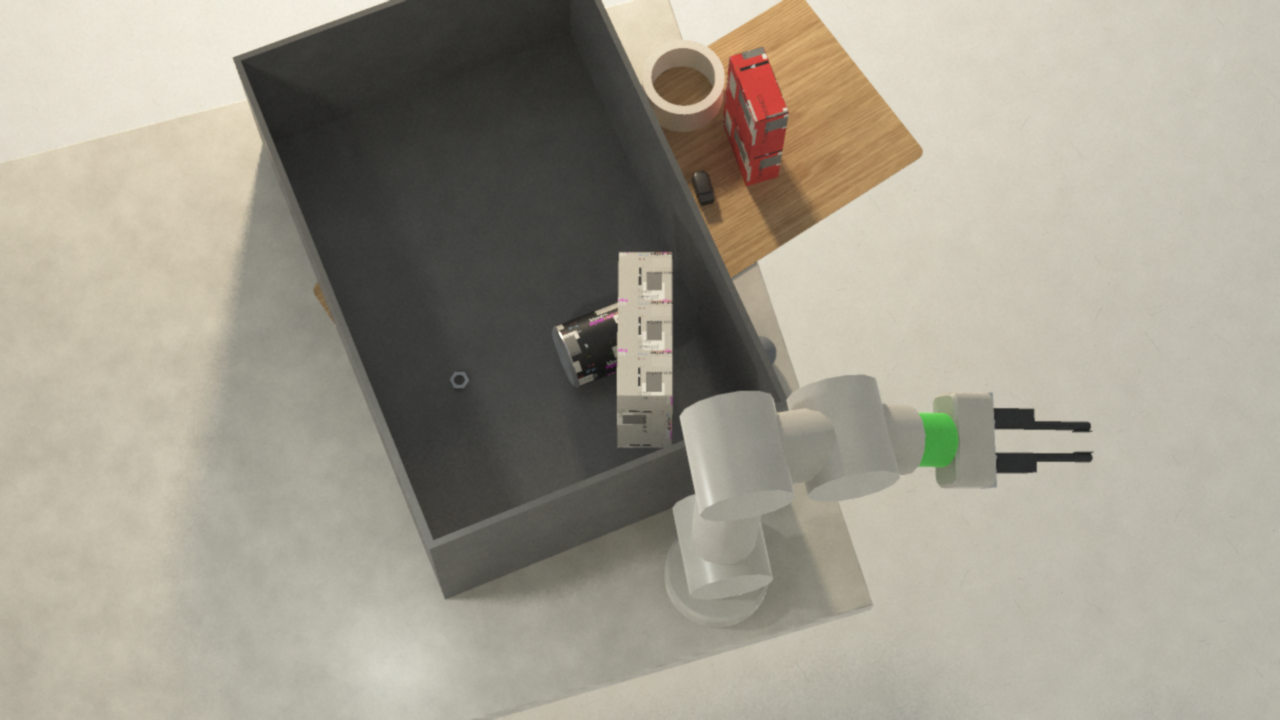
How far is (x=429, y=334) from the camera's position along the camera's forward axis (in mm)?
2537

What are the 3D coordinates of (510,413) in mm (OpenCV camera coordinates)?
(-147, 61, 2506)

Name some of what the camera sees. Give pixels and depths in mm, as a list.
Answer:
- box [754,116]: 2442 mm
- plug [703,188]: 2587 mm

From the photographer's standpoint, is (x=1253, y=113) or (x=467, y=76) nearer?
(x=467, y=76)

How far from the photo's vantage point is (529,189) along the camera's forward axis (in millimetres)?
2599

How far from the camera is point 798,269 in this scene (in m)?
3.27

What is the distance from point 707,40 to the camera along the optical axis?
3398 mm

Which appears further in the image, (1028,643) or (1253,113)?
(1253,113)

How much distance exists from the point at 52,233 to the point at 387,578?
0.58 m

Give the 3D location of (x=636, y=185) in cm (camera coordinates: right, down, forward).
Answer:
(-0.4, -20.6, 260.2)

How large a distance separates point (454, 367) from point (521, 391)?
82mm

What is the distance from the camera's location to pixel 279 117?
256.3cm

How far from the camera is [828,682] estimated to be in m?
3.07

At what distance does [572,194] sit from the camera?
2.60 metres

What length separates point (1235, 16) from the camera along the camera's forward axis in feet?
11.23

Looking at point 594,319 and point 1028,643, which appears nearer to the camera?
point 594,319

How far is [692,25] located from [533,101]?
2.700 feet

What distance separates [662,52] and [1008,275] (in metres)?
0.88
